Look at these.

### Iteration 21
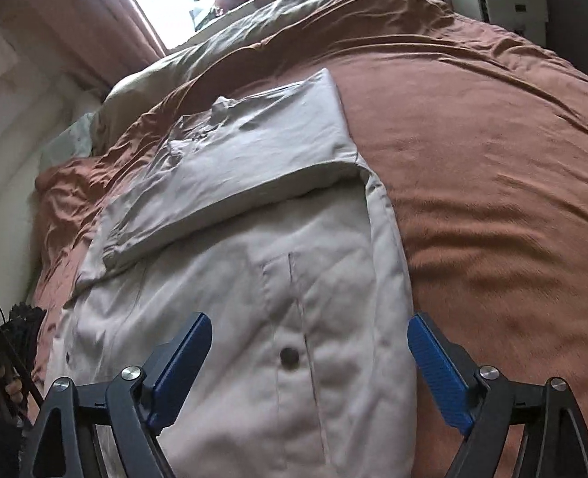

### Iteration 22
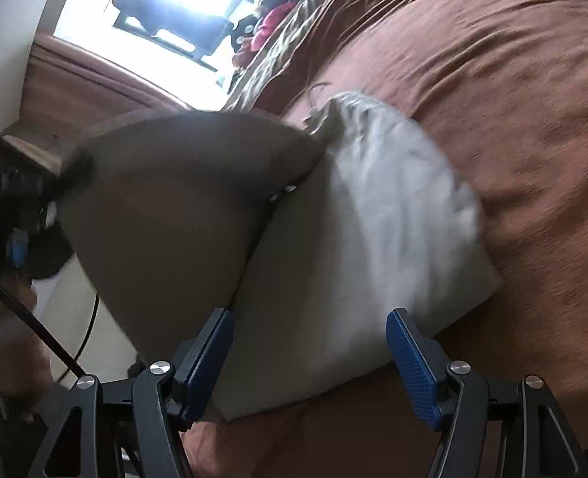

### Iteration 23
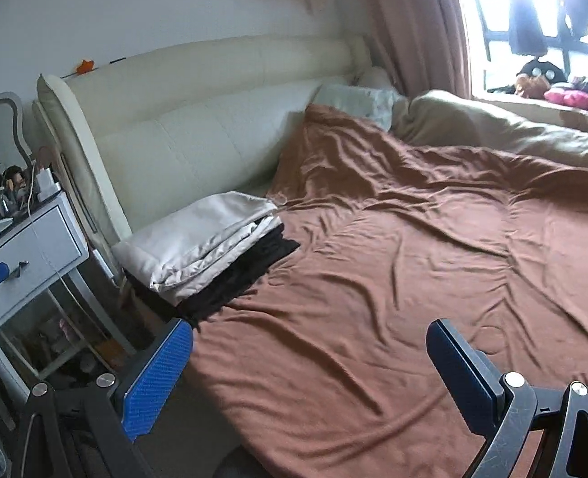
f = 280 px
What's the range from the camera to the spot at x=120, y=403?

About 2.4 inches.

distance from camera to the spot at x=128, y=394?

About 2.5 inches.

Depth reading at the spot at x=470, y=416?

About 2.5 inches.

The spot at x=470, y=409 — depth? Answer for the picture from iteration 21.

About 2.3 inches.

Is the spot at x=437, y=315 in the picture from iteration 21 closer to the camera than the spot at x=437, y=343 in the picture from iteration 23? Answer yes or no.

No.

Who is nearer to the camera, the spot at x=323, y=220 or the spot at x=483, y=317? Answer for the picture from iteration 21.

The spot at x=483, y=317.

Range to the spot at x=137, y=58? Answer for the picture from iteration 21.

About 44.2 inches.

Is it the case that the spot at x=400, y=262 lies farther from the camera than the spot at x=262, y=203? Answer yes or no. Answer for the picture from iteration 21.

No.

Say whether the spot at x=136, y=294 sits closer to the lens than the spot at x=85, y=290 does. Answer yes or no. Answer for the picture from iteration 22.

Yes.

